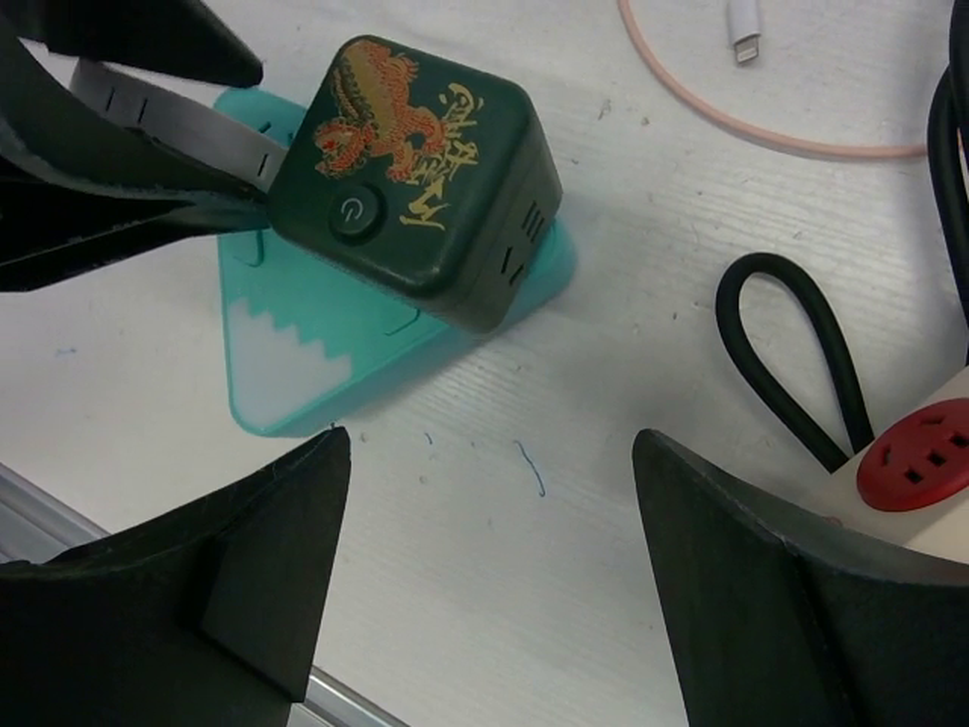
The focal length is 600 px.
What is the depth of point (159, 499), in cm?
30.0
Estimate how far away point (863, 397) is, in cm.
19.0
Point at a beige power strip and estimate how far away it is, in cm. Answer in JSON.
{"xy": [936, 529], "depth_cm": 12.7}
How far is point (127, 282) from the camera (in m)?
0.293
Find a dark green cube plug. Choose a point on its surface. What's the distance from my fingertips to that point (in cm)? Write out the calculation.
Where the fingertips would meet: pixel (491, 444), depth ≈ 14.9 cm
Dark green cube plug: pixel (418, 182), depth ≈ 13.9 cm
Forward = object depth - fingertip depth = 13.9 - 14.9 = -1.0 cm
Right of the fingertips ≈ -1.7 cm
Down from the fingertips ≈ -6.2 cm
Distance = sqrt(forward^2 + right^2 + down^2) = sqrt((-1.0)^2 + (-1.7)^2 + (-6.2)^2) = 6.5 cm
